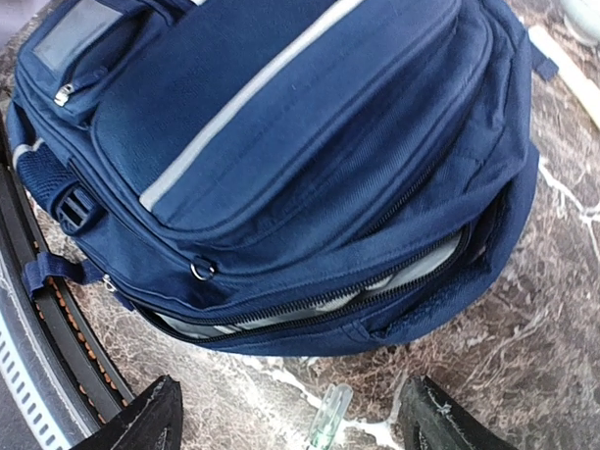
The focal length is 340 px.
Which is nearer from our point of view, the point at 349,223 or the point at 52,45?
the point at 349,223

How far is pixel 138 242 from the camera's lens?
18.1 centimetres

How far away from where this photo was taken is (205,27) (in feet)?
0.609

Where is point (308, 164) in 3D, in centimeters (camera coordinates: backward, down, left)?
(-14.3, -2.6, -0.4)

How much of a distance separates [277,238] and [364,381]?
0.357ft

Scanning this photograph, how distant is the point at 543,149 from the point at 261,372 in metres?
0.264

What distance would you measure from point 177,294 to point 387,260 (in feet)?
0.332

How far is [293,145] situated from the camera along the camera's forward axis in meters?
0.143

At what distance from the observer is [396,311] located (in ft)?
0.452

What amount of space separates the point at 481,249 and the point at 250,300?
0.105 meters

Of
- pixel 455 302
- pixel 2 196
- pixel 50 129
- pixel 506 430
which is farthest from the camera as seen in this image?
pixel 2 196

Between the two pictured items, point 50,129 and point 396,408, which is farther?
point 50,129

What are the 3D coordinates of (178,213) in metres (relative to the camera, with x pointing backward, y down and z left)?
(-0.150, -0.006, 0.057)

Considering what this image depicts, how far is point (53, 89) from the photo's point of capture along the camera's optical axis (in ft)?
0.646

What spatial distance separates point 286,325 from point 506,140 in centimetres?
13.0

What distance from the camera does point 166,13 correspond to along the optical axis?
0.208 metres

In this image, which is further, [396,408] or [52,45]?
[52,45]

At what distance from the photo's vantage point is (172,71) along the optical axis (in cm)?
17.9

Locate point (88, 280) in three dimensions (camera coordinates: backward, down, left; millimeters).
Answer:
(-215, 42, 158)

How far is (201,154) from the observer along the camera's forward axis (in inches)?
6.14

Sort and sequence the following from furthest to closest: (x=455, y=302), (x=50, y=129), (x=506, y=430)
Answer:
(x=50, y=129), (x=506, y=430), (x=455, y=302)

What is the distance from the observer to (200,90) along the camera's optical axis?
169mm

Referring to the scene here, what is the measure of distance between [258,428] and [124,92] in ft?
0.752
